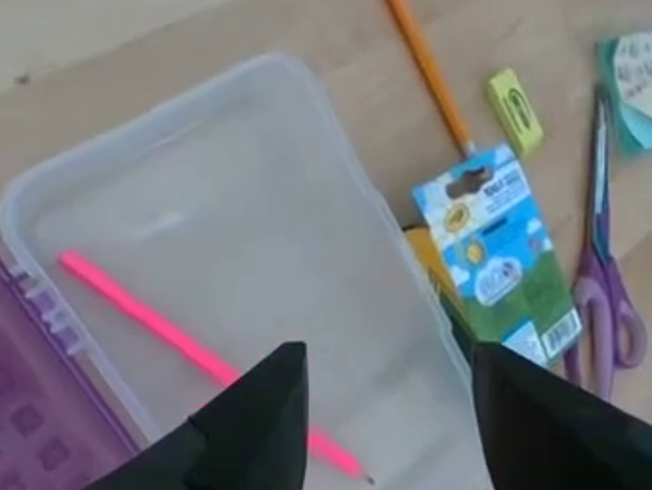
A point further along the ray from the pink pencil at (90, 275) past the yellow eraser at (506, 90) lies on which side of the yellow eraser at (506, 90), right or left?
right
If a robot told to pick up whichever of the pink pencil at (90, 275) or the yellow eraser at (506, 90) is on the right grabbed the wrong one, which did it grab?
the pink pencil
